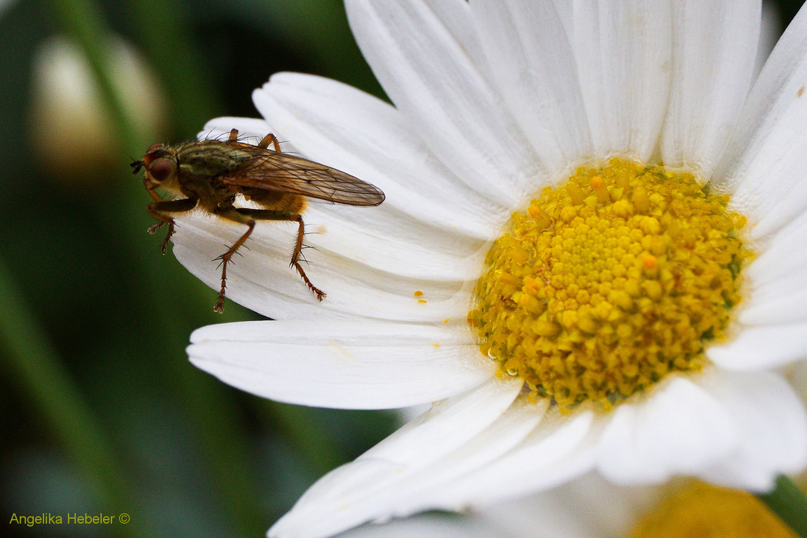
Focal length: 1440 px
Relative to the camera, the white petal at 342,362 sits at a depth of 2.9 inches.
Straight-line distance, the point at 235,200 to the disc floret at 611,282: 1.0 inches.
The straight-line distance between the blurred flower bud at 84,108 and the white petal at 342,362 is 1.6 inches.
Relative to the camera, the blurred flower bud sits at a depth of 4.1 inches.
